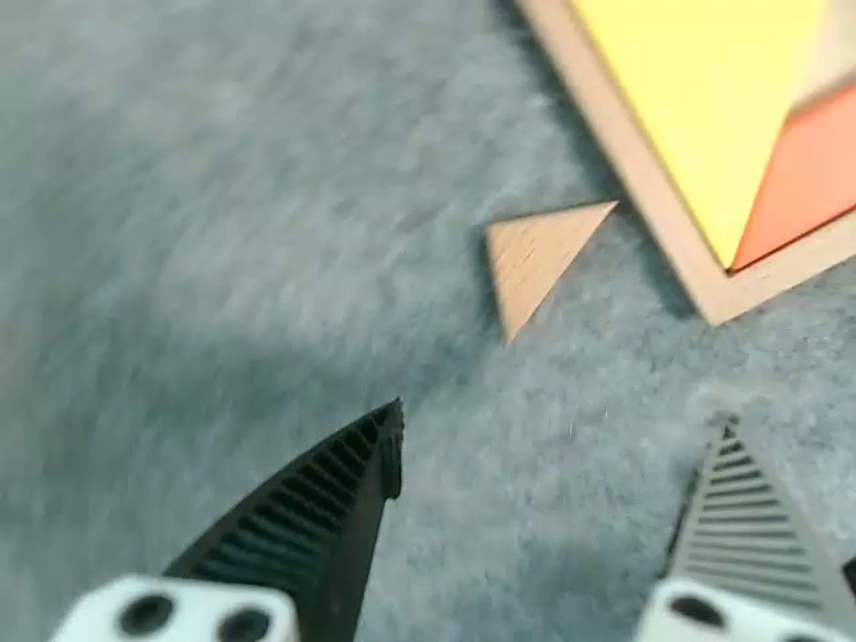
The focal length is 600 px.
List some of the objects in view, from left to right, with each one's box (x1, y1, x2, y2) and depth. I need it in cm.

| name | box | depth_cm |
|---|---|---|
| wooden triangle piece | [487, 201, 618, 342] | 16.4 |
| wooden puzzle tray | [518, 0, 856, 325] | 15.7 |
| yellow triangle piece | [567, 0, 825, 266] | 14.4 |
| orange puzzle piece | [730, 84, 856, 270] | 14.8 |

